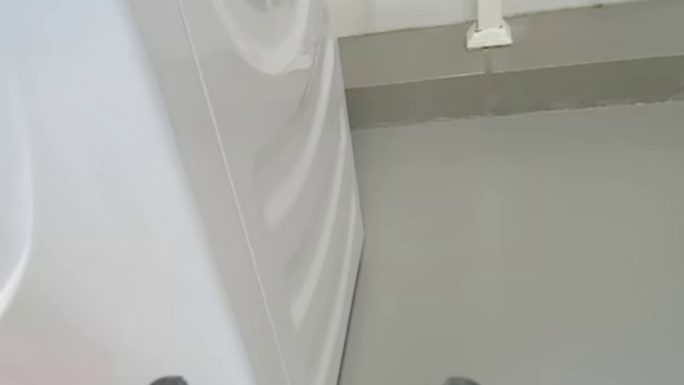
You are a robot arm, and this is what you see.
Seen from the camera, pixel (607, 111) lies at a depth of 95 cm.
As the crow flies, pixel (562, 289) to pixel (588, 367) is 11 cm.
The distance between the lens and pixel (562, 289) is 66 cm.
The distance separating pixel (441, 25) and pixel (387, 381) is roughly 68 cm.
